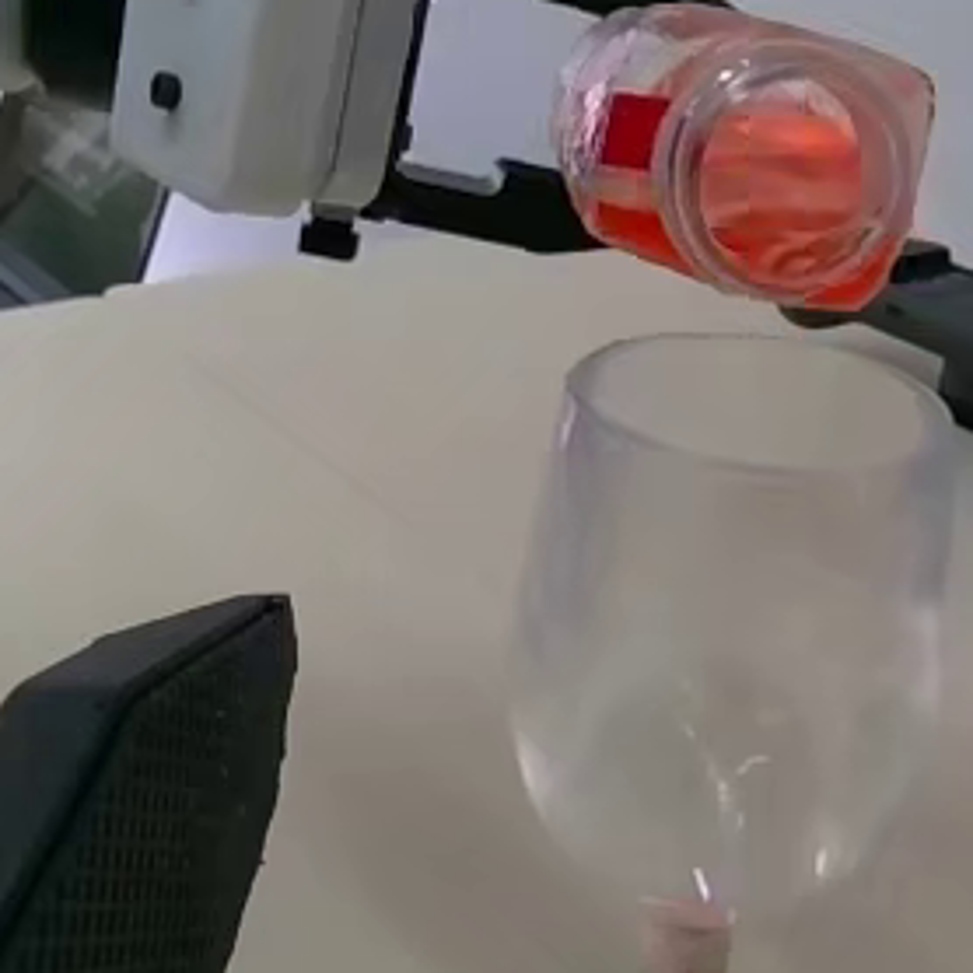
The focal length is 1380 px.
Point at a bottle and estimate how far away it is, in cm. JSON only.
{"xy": [743, 148], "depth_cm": 22.9}
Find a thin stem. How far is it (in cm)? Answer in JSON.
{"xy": [687, 936], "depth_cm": 25.0}
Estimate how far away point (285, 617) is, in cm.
10.1
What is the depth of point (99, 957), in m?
0.068
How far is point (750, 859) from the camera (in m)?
0.223
